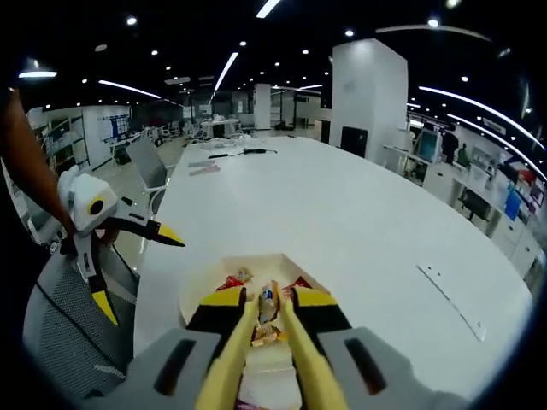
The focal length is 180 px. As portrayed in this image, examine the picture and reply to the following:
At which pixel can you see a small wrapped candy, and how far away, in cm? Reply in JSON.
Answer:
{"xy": [268, 299], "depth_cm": 11.8}

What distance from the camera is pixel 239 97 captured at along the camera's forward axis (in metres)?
5.600

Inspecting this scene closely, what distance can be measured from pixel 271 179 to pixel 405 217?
0.519 metres

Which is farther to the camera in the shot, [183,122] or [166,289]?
[183,122]

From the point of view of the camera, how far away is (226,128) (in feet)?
15.714

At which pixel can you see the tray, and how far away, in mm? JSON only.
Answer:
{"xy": [192, 286], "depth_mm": 249}

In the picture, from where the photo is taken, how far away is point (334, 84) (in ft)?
8.521

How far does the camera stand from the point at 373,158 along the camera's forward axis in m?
2.442

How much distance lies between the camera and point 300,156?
3.384 ft

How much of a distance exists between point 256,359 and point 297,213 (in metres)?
0.380

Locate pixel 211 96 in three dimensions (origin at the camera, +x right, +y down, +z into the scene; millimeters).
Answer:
(-2130, -4158, 5374)

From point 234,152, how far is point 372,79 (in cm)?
251.8

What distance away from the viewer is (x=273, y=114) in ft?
18.822

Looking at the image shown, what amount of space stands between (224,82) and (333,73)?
4.319 meters

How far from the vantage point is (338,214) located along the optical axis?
49.0 cm

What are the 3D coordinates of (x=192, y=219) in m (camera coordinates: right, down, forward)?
(-0.207, 0.027, 0.453)

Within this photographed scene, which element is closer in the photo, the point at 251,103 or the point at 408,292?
the point at 408,292

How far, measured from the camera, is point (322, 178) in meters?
0.727

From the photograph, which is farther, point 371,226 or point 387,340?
point 371,226
